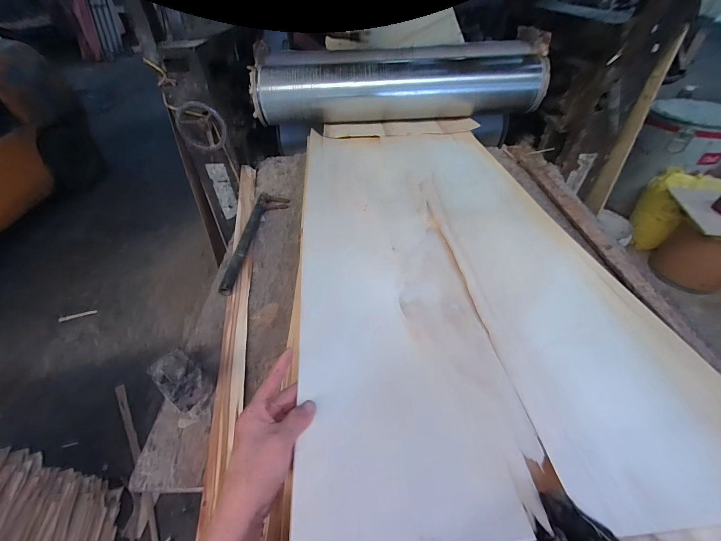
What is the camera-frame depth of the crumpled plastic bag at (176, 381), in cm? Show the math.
Opposite edges: (160, 357), (203, 408)
Real size parallel to the image plane ≈ 13.5 cm
Size in pixels = √((203 − 160)² + (408 − 357)²) = 67 px
Focal length ≈ 310 px
Depth = focal length × real size ÷ size in pixels = 310 × 13.5 ÷ 67 = 62.5 cm
